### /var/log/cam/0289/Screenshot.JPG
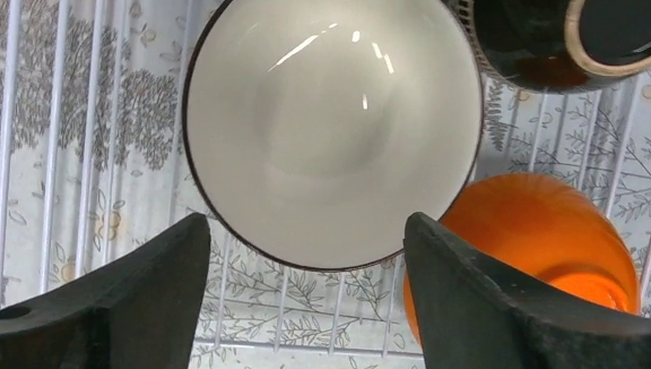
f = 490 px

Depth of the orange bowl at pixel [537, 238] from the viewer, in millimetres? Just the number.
216

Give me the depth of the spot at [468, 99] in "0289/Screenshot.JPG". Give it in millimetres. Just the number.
186

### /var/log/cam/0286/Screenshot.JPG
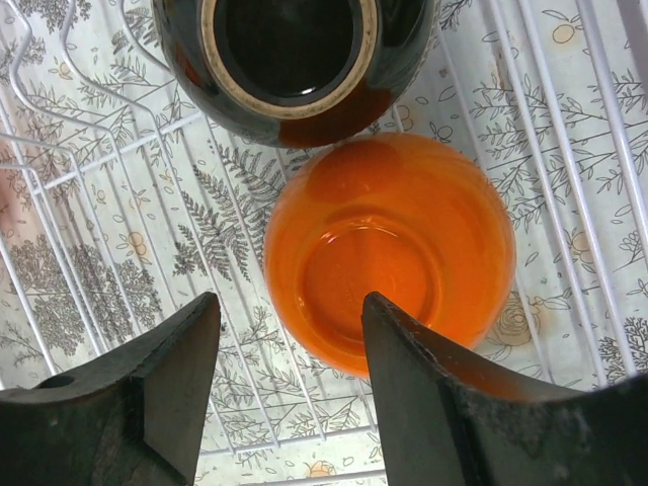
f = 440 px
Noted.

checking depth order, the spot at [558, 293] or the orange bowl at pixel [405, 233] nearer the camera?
orange bowl at pixel [405, 233]

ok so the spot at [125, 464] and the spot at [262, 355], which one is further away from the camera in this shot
spot at [262, 355]

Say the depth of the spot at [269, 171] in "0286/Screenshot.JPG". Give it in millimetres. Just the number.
250

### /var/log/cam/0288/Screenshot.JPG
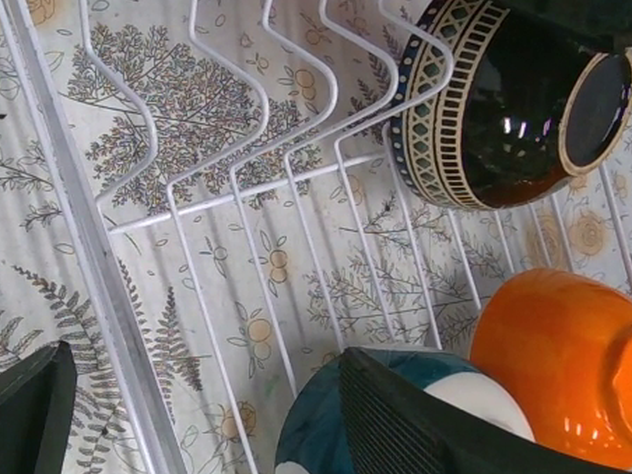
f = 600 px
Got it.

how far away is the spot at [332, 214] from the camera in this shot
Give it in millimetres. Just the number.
321

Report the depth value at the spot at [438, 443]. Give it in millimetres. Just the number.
86

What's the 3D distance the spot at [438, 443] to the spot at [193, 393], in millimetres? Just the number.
198

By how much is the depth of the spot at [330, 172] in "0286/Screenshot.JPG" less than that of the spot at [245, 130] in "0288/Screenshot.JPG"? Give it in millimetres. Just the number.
130

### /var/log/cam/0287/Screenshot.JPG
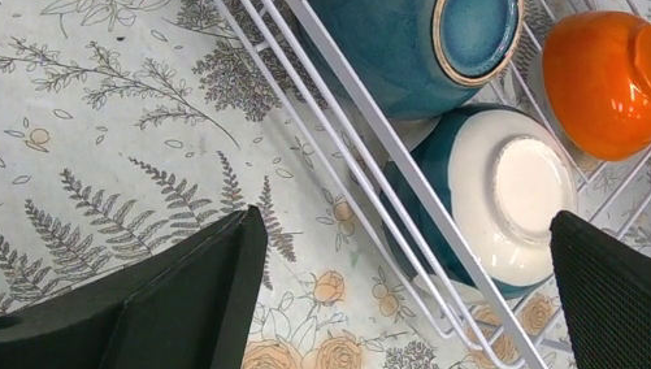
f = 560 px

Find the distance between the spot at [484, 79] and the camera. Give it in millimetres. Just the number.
258

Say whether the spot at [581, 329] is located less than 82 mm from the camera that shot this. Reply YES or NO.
NO

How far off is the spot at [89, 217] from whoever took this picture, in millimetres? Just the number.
281

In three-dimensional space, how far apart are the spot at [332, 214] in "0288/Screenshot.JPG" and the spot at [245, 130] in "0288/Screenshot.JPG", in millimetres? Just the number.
63

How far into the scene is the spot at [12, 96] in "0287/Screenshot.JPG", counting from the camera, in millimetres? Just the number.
279

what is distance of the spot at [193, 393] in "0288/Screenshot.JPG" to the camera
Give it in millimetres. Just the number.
265

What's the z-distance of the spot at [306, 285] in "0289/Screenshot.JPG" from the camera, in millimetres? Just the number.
280

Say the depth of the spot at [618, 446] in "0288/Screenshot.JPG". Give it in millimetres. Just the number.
297

